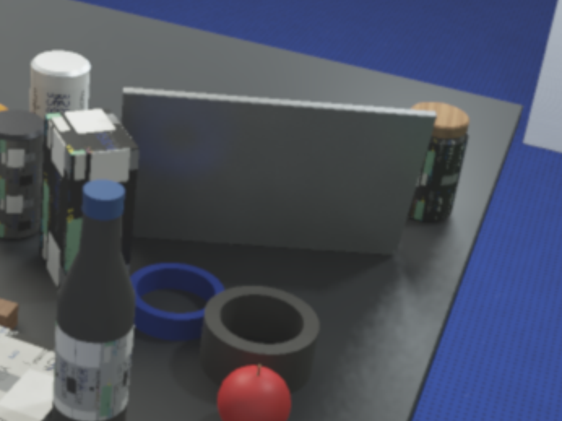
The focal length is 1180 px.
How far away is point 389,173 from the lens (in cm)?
119.2

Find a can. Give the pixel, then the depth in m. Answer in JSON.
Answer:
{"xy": [12, 174], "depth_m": 1.160}

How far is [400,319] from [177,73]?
1.963 ft

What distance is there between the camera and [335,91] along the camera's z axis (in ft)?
5.373

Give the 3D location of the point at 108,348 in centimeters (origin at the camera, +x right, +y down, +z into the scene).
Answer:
(-13.1, 10.4, 89.1)

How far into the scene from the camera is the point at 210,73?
1.638m

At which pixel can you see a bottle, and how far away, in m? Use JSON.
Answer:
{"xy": [95, 334], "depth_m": 0.880}

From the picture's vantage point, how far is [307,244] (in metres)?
1.259

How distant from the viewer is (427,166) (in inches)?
51.47

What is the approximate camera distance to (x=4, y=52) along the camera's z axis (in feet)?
5.294

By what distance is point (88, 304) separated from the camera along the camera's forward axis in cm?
87.1

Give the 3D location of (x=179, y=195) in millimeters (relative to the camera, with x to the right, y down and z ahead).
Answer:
(-104, -15, 1199)

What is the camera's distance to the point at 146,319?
3.573 ft

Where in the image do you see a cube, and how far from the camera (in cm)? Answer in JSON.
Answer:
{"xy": [2, 314], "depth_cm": 105.3}
